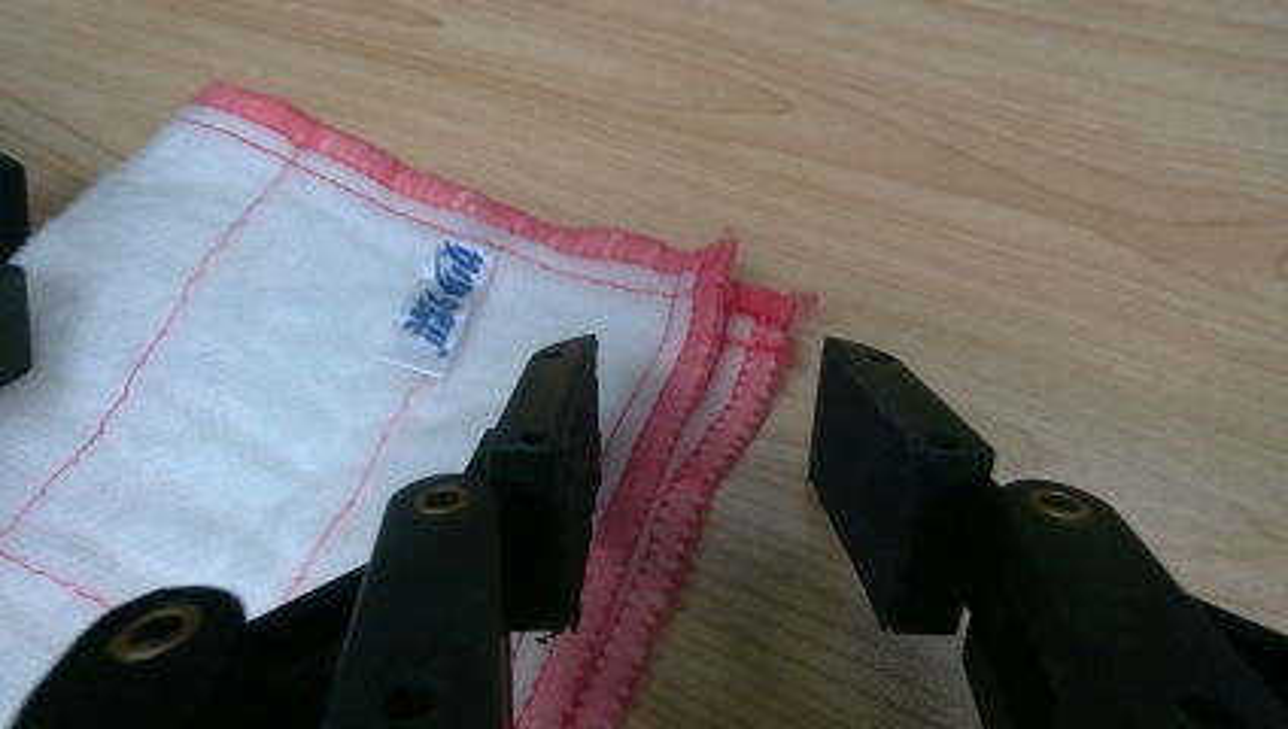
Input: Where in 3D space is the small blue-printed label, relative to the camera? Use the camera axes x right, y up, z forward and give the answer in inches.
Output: [-1.6, 0.1, 4.7]
